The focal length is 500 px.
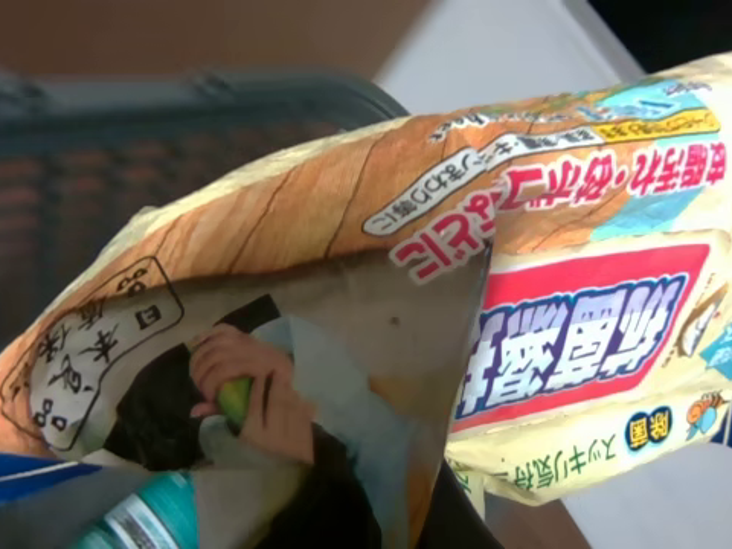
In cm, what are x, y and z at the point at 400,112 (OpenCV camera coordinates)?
(2.8, -13.0, 39.7)

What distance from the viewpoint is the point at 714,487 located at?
539 millimetres

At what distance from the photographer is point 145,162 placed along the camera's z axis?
1.007ft

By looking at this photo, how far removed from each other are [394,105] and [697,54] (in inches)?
12.92

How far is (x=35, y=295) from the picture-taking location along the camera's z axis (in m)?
0.352

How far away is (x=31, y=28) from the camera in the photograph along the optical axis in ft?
1.144

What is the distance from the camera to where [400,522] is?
6.1cm

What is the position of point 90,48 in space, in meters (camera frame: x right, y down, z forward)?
(-0.217, -0.179, 0.391)

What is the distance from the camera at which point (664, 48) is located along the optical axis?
497mm

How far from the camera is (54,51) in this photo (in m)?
0.375

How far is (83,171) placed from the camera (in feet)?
0.924

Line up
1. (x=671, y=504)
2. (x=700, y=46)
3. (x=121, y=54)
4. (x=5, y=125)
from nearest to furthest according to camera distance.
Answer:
(x=5, y=125)
(x=121, y=54)
(x=700, y=46)
(x=671, y=504)

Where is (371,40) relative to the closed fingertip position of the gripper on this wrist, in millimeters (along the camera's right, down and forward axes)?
(6, -321, 511)

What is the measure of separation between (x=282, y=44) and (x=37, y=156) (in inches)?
13.02

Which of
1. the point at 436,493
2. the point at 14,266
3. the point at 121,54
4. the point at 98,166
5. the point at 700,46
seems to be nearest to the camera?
the point at 436,493

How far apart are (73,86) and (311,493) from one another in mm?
266

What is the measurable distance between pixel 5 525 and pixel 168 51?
391 millimetres

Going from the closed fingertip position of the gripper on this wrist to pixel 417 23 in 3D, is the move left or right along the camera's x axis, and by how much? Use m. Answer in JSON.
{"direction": "right", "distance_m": 0.065}

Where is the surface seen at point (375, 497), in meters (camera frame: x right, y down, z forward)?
(0.001, 0.029, 0.065)

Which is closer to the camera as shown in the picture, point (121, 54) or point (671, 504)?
point (121, 54)

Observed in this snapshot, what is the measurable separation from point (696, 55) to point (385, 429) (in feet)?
1.896

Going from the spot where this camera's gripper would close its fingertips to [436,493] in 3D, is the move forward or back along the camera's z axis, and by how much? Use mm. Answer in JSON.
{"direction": "back", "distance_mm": 30}

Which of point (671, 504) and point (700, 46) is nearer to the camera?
point (700, 46)

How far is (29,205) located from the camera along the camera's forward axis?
27.9cm

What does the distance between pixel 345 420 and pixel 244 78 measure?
0.991 ft

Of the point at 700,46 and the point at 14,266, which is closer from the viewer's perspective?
the point at 14,266

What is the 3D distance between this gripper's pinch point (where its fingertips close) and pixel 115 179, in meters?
0.274
